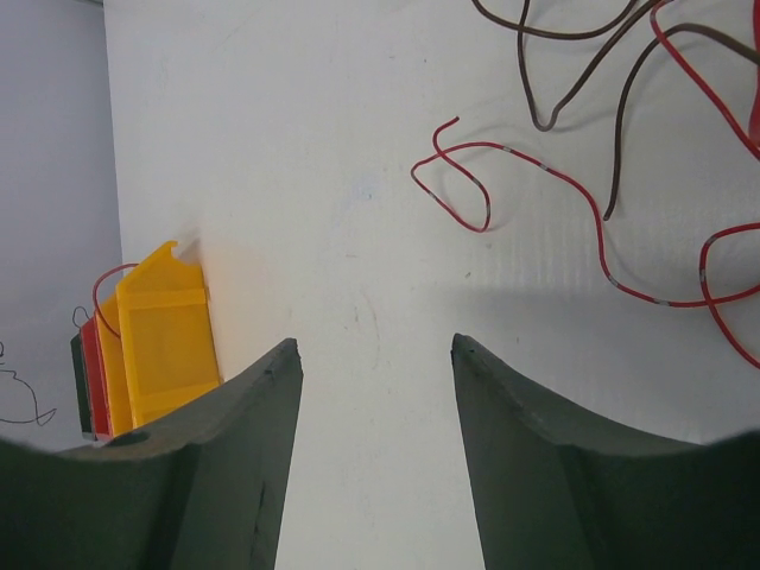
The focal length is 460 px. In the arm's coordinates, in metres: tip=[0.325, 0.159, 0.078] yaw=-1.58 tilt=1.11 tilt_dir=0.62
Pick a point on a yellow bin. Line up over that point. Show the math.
Yellow bin: at (168, 339)
Where the gripper would land: (503, 325)
Error right in the image: about -0.321 m
Error up in the image: about -0.043 m
Image right, in the arm's axes = (cos(yaw), sin(yaw)) = (cos(-1.58), sin(-1.58)) = (-0.009, -1.000)
Image up, in the arm's axes = (-sin(yaw), cos(yaw)) = (1.000, -0.009)
Move = error right * image right + error up * image up = -0.321 * (-0.009, -1.000) + (-0.043) * (1.000, -0.009) = (-0.040, 0.321) m
Goal = tip + move = (0.325, 0.159) + (-0.040, 0.321) = (0.285, 0.480) m
Length of the move = sqrt((-0.040)^2 + 0.321^2) = 0.323 m
Lined up already (within 0.02 m)? 0.323 >= 0.02, so no
